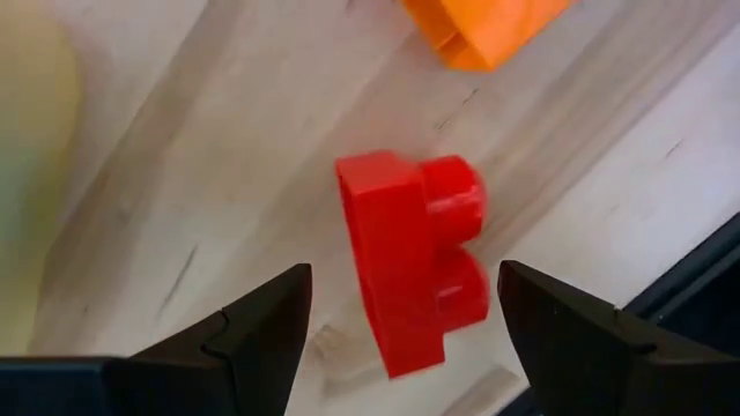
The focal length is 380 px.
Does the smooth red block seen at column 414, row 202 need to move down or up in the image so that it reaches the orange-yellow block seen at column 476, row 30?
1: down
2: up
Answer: 2
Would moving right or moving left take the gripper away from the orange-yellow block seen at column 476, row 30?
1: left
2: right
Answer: 1
